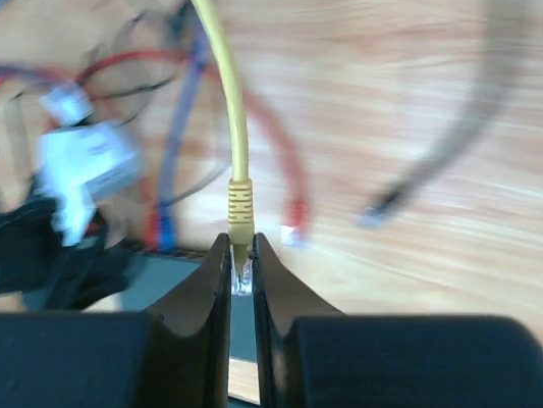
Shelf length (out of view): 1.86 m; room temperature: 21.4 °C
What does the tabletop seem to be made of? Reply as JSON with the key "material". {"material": "wood"}
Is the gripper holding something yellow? Yes, it is.
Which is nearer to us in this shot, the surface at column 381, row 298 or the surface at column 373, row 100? the surface at column 373, row 100
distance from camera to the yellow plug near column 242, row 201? 0.125 m
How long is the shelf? 1.86 m
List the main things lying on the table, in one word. Cables
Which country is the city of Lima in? Lima is in Peru.
